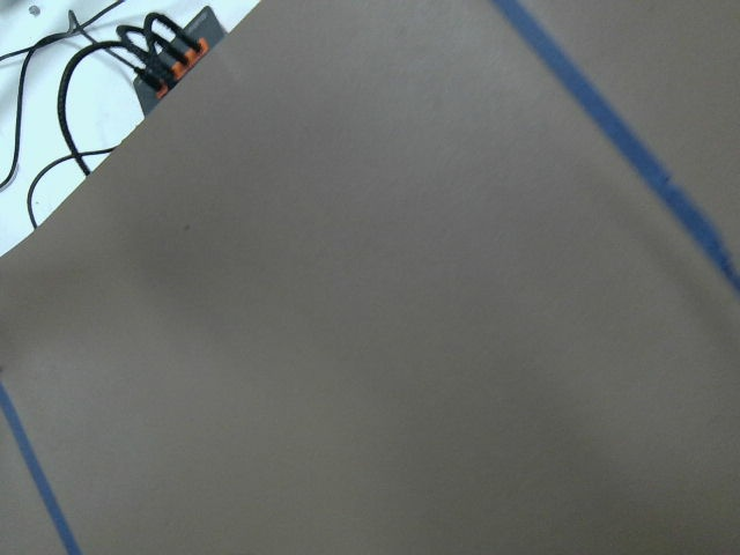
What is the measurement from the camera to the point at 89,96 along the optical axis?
0.502 metres

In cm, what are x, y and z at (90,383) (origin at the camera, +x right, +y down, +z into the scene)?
(-18.3, 7.0, 34.9)

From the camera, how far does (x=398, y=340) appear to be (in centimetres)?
28.5

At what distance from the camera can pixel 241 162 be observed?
12.75 inches

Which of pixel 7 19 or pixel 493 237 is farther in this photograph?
pixel 7 19

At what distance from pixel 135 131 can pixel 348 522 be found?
0.276 metres

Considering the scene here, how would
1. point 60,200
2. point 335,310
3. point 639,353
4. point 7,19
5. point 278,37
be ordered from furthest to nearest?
point 7,19
point 60,200
point 278,37
point 335,310
point 639,353

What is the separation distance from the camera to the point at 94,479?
0.343m

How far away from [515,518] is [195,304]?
21.5cm

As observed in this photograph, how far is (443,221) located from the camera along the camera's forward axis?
28.1 centimetres

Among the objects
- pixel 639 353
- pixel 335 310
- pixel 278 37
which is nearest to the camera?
pixel 639 353

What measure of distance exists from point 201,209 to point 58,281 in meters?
0.121

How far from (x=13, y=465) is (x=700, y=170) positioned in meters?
0.452

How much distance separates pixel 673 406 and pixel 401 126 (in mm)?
192

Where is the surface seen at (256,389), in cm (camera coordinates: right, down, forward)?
(-6.7, 6.6, 31.0)

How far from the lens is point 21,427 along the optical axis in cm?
36.6

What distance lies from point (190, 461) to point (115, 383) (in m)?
0.073

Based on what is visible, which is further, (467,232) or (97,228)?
(97,228)

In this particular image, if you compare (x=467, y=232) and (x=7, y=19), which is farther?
(x=7, y=19)

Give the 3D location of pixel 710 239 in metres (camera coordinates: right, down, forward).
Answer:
(0.154, -0.016, 0.242)

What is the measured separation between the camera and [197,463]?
0.319m

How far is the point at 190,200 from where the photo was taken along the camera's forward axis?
13.14 inches

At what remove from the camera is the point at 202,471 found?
31.7 cm
